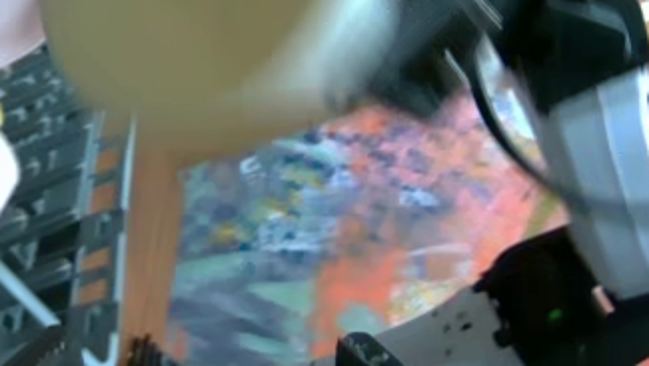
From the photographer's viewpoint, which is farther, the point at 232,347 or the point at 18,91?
the point at 232,347

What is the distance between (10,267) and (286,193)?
561mm

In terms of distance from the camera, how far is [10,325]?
14.74 inches

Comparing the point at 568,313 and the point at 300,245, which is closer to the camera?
the point at 568,313

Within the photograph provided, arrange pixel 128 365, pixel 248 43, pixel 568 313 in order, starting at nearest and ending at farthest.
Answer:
pixel 248 43
pixel 568 313
pixel 128 365

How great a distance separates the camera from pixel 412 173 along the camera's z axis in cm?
101.0

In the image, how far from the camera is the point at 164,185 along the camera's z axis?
37.70 inches

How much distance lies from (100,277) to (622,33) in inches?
15.19

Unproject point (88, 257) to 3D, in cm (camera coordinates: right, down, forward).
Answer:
(-19.3, 6.1, 51.6)

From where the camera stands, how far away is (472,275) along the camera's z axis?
1.029 meters

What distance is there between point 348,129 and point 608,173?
0.616 m

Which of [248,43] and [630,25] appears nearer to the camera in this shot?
[248,43]

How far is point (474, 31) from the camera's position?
22.6 centimetres

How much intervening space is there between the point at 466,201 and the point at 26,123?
657mm

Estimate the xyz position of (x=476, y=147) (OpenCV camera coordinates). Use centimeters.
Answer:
(21.5, -5.5, 99.6)

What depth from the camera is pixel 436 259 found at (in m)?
1.031

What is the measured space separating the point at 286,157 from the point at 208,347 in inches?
12.77

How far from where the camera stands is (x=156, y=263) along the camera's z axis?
2.693 ft

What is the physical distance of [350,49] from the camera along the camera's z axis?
6.79 inches

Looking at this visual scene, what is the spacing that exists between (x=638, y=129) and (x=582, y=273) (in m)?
0.133

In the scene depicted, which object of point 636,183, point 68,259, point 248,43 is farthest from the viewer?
point 68,259

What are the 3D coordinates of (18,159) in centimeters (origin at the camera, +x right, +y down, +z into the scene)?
(-27.8, -2.0, 55.6)

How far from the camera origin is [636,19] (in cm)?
32.9
